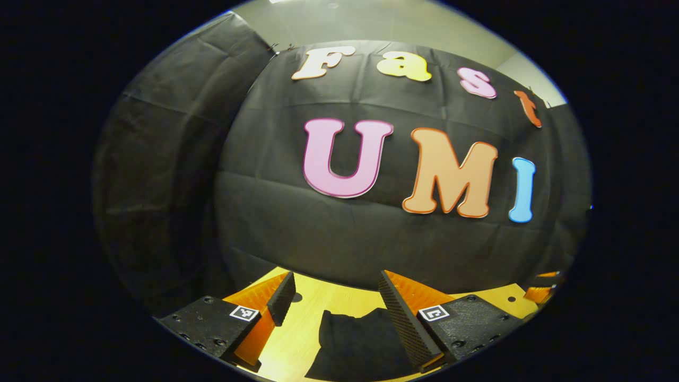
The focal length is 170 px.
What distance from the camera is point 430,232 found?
505 millimetres

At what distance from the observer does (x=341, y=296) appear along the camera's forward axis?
44.5 cm

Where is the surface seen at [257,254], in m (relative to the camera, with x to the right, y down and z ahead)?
(-0.352, 0.303, 0.618)

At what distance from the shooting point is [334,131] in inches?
24.08

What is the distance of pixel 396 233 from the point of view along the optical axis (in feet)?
1.73

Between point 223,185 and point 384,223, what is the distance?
734mm

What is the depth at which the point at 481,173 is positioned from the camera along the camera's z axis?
48.3 cm

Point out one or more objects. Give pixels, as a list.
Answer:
- black garment [355,342]

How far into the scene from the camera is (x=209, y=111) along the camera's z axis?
0.50 metres

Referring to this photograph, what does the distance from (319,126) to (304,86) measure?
31.3 cm

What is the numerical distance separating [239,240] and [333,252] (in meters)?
0.44

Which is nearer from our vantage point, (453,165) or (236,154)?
(453,165)

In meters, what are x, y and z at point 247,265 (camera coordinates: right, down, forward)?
(-0.421, 0.377, 0.627)

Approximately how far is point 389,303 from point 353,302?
1.460 feet

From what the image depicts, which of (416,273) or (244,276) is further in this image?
(244,276)

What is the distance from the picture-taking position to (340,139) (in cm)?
60.5

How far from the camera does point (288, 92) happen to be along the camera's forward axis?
0.68 m
